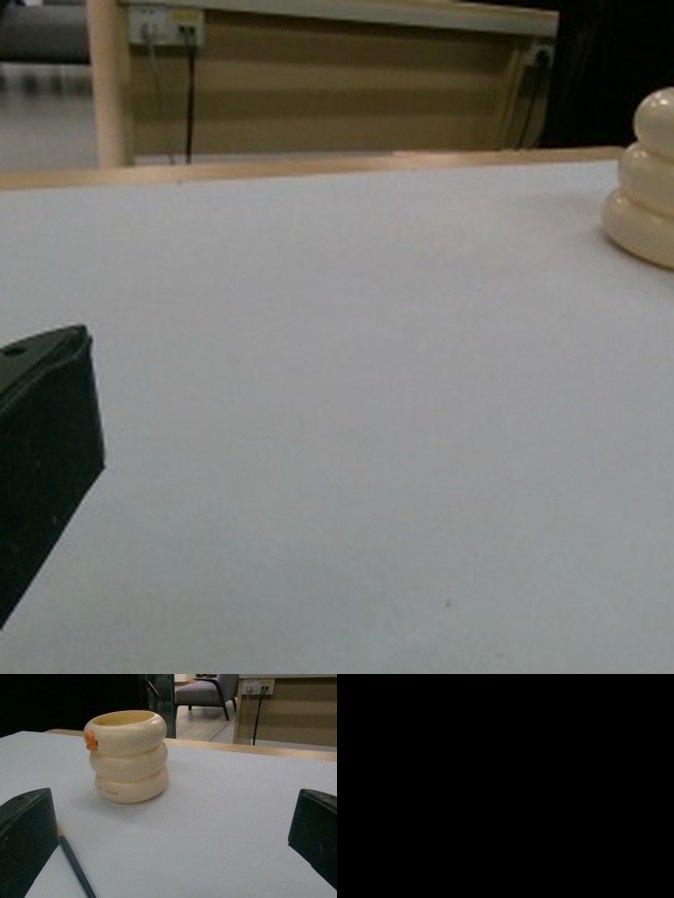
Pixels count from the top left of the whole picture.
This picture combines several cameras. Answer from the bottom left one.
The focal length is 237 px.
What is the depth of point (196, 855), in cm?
21.8
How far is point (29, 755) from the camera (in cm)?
48.9
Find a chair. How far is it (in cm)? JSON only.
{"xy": [208, 693], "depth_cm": 296.8}
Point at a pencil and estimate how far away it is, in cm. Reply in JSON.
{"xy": [80, 874], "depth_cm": 20.3}
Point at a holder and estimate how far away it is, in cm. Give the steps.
Location: (127, 755)
Edges: (90, 759), (166, 755)
Span in pixels = √((166 - 90)² + (759 - 755)²) = 76 px
Actual span ≈ 9.3 cm
Depth = focal length · actual span / span in pixels = 237 · 9.3 / 76 = 29.0 cm
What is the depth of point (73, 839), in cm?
25.0
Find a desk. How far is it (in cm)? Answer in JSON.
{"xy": [233, 825], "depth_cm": 24.9}
